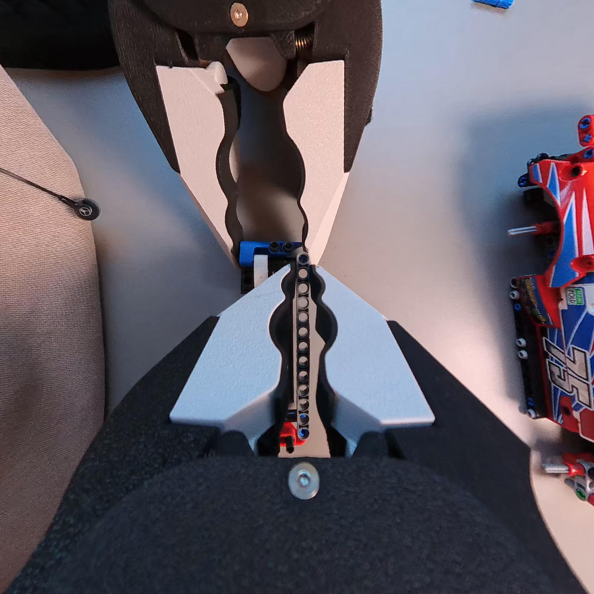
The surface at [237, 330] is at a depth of 9.1 cm.
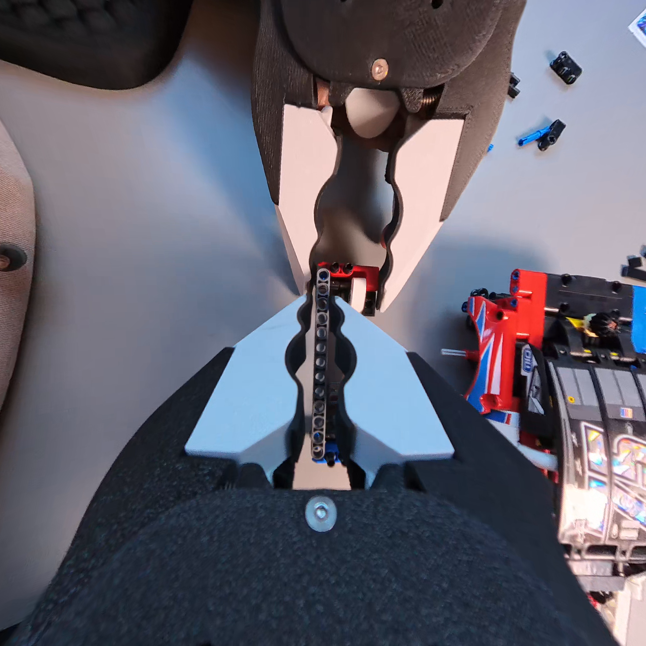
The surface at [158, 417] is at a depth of 7.1 cm.
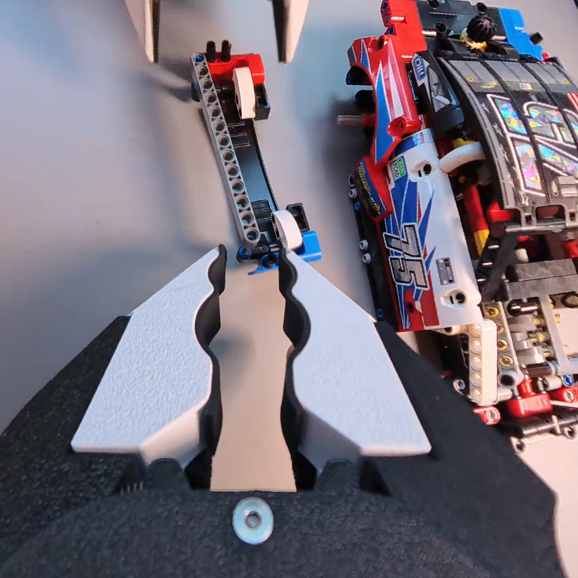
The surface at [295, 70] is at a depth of 21.6 cm.
